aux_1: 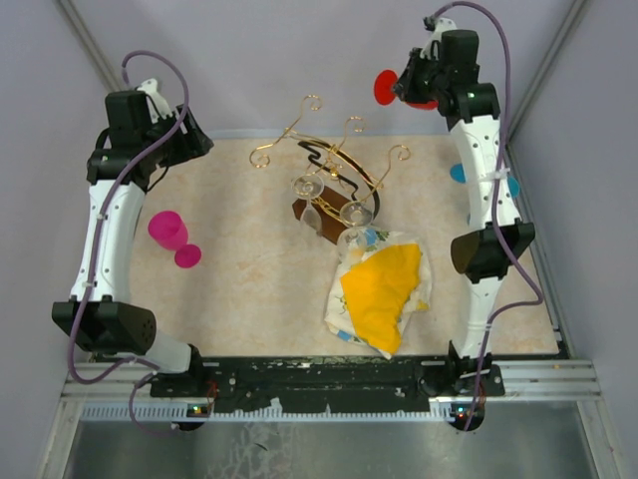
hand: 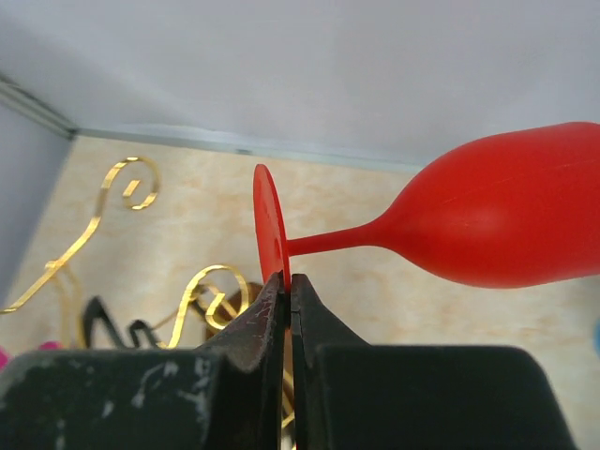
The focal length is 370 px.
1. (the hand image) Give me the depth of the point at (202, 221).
About 61 cm.
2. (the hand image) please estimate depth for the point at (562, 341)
It's roughly 41 cm from the lens.
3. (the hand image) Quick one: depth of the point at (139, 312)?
That's 60 cm.
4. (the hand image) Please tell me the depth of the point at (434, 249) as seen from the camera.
Maybe 16 cm.
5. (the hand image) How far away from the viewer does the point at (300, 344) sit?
Looks like 8 cm.
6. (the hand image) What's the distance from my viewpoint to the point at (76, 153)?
It's roughly 76 cm from the lens.
